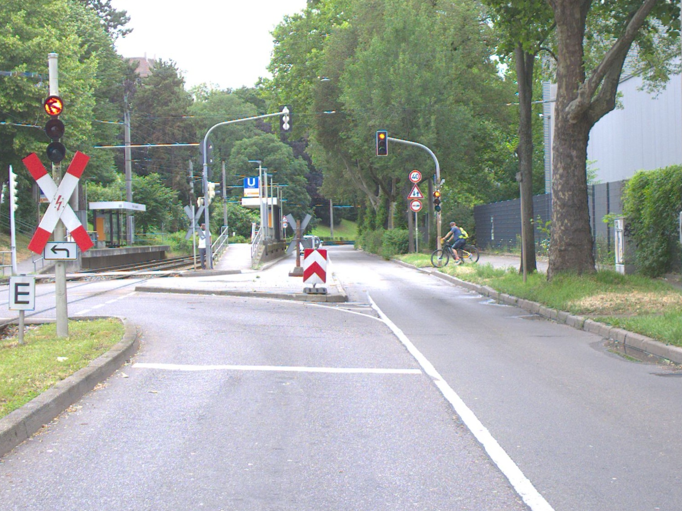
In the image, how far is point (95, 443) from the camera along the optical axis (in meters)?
10.6

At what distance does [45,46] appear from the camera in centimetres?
6970

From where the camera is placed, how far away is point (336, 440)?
11138mm

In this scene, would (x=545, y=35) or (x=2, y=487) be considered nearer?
(x=2, y=487)

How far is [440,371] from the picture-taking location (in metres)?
16.7

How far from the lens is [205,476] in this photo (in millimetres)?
9312

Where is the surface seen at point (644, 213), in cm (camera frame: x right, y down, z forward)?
(793, -109, 4106)

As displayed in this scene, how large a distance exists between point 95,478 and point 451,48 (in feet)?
231

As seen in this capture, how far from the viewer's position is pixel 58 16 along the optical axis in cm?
7231

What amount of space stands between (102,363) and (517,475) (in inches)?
259

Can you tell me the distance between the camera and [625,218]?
4417 centimetres

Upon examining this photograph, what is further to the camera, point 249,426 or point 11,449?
point 249,426

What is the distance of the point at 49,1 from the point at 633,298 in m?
50.9

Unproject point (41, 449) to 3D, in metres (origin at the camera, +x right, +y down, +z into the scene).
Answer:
(-1.99, 1.28, 10.40)

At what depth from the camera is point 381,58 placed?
3113 inches

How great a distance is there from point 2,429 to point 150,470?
1367mm

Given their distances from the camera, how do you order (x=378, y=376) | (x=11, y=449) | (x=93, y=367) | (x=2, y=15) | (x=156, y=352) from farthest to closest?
1. (x=2, y=15)
2. (x=156, y=352)
3. (x=378, y=376)
4. (x=93, y=367)
5. (x=11, y=449)

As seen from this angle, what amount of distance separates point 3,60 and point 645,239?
36.5 meters

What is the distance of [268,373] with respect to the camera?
16.1 m

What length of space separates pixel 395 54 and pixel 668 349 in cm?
6092

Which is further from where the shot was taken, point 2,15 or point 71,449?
point 2,15

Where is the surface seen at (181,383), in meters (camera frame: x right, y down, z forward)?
(-1.52, 1.22, 14.98)

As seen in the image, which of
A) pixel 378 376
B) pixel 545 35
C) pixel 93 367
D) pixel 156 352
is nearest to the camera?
pixel 93 367
